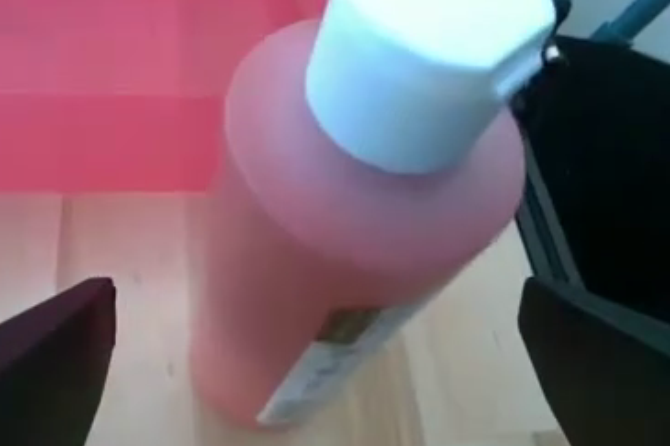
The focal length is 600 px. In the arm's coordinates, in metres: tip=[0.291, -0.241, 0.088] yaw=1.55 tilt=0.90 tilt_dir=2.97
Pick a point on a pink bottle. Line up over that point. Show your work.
Pink bottle: at (369, 182)
Where the gripper would land: (322, 300)
Error right in the image ≈ -0.001 m
Error up in the image ≈ 0.005 m
Image right, in the arm's axes = (cos(yaw), sin(yaw)) = (cos(1.55), sin(1.55)) = (0.021, 1.000)
Image up, in the arm's axes = (-sin(yaw), cos(yaw)) = (-1.000, 0.021)
Move = error right · image right + error up · image up = -0.001 · (0.021, 1.000) + 0.005 · (-1.000, 0.021) = (-0.005, -0.001) m
Target = tip + move = (0.291, -0.241) + (-0.005, -0.001) = (0.286, -0.242) m
Distance to move = √((-0.005)² + (-0.001)²) = 0.005 m
Already lined up (within 0.02 m)? 0.005 < 0.02, so yes
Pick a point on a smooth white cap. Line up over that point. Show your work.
Smooth white cap: at (435, 28)
Where the gripper would land: (322, 300)
Error right in the image ≈ -0.001 m
Error up in the image ≈ 0.012 m
Image right, in the arm's axes = (cos(yaw), sin(yaw)) = (cos(1.55), sin(1.55)) = (0.021, 1.000)
Image up, in the arm's axes = (-sin(yaw), cos(yaw)) = (-1.000, 0.021)
Move = error right · image right + error up · image up = -0.001 · (0.021, 1.000) + 0.012 · (-1.000, 0.021) = (-0.012, -0.001) m
Target = tip + move = (0.291, -0.241) + (-0.012, -0.001) = (0.279, -0.242) m
Distance to move = √((-0.012)² + (-0.001)²) = 0.012 m
Already lined up (within 0.02 m)? 0.012 < 0.02, so yes
